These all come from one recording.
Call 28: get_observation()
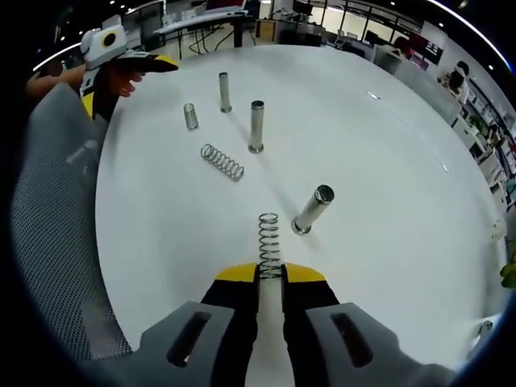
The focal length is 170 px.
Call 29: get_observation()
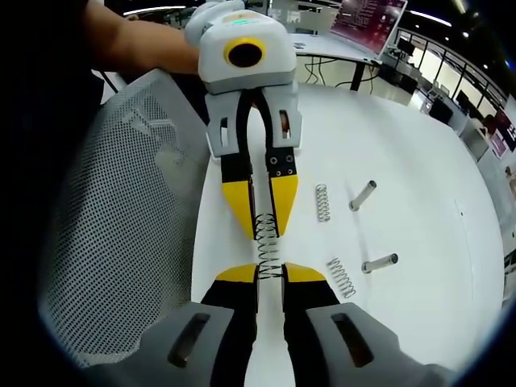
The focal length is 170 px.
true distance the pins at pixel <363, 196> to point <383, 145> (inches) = 8.4
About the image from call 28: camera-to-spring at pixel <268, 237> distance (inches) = 5.3
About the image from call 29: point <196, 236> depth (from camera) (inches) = 7.8
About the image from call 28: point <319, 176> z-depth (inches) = 6.7
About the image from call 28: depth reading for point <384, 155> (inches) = 7.9
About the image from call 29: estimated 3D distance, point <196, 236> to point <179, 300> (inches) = 3.6
